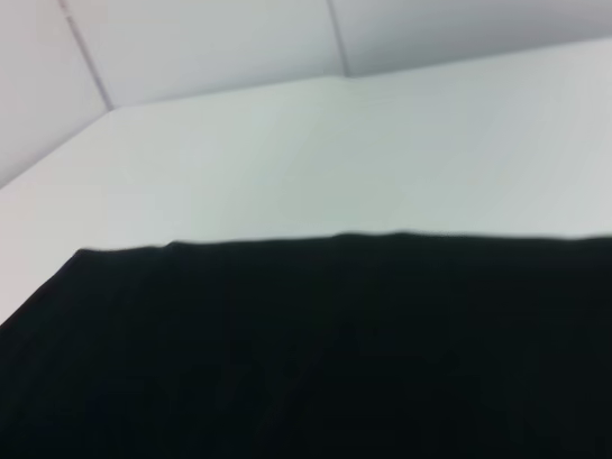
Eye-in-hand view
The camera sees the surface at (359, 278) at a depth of 501 millimeters.
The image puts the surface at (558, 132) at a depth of 609 millimeters.
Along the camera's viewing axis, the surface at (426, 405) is 378 millimeters out.
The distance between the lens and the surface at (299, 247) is 567 millimeters.
